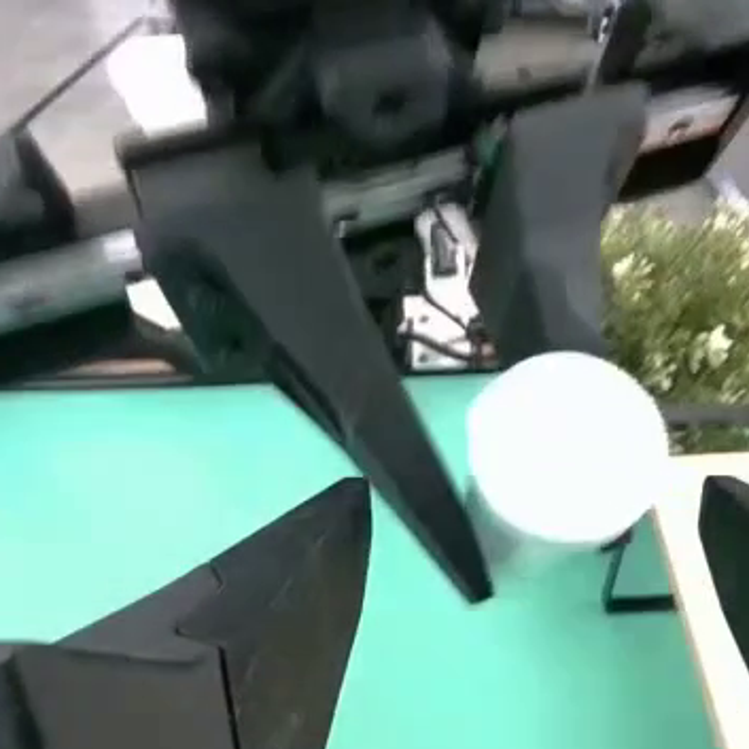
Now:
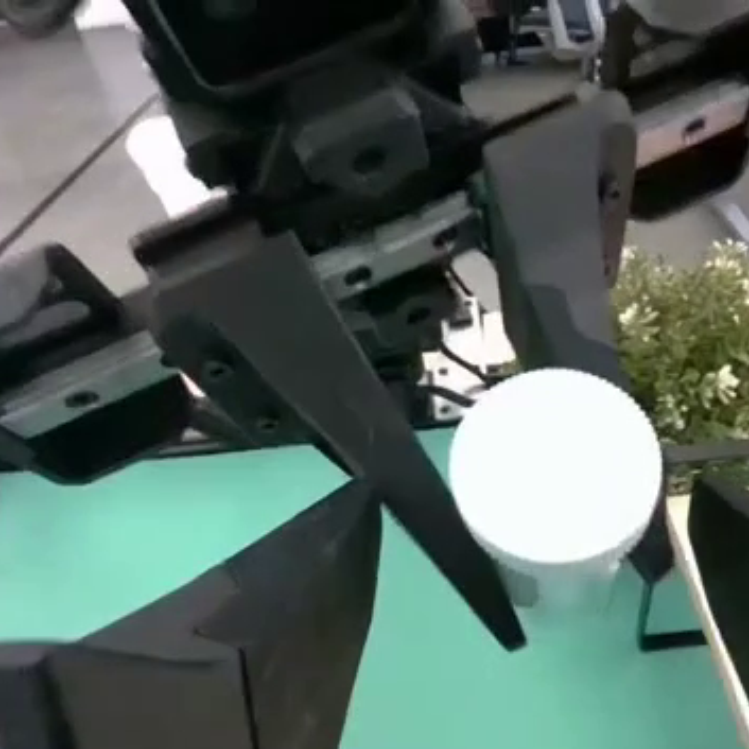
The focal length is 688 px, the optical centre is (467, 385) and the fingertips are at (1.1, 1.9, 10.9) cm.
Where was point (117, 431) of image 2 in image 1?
[62, 340]
